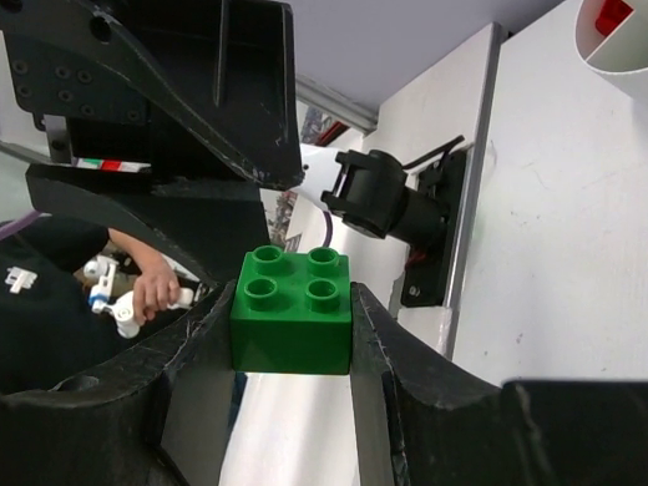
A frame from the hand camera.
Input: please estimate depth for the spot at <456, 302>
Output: ~0.532 metres.
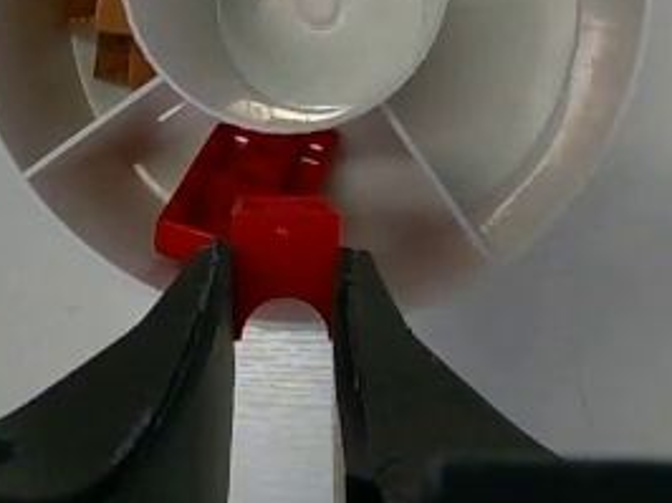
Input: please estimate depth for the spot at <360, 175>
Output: ~0.257 metres.
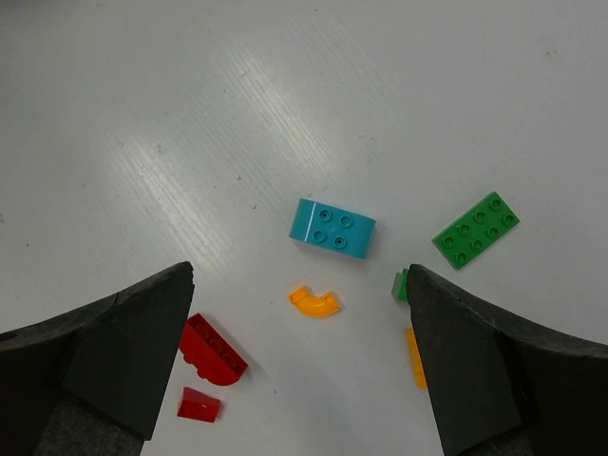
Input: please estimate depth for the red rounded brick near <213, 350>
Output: ~0.295 metres.
